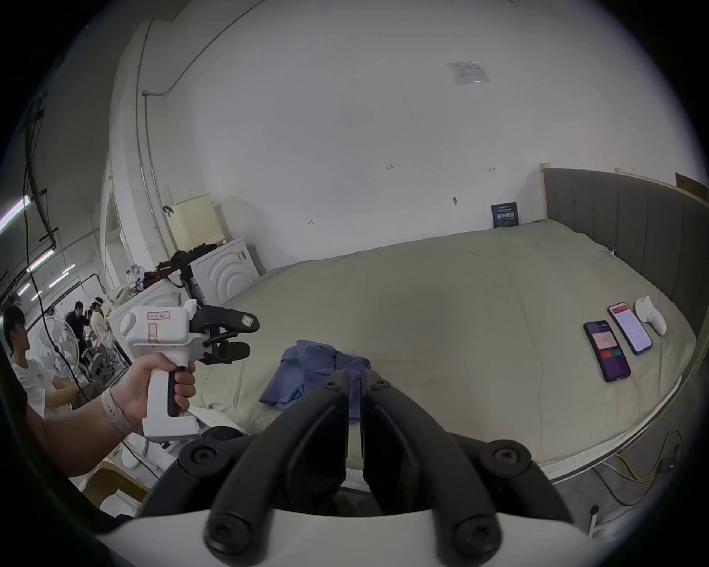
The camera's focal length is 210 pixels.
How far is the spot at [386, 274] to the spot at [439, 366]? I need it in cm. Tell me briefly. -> Close to 52.0 cm.
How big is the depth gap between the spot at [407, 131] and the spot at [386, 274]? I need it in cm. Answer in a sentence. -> It's 13.9 cm farther away.
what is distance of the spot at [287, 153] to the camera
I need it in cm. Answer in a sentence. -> The spot at [287, 153] sits about 124.5 cm away.
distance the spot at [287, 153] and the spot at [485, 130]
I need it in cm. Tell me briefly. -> About 129.7 cm.
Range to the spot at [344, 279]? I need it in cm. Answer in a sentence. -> It's 93.9 cm away.
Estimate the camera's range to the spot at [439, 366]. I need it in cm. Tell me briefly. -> Roughly 37.6 cm.
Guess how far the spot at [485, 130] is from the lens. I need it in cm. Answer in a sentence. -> The spot at [485, 130] sits about 83.9 cm away.
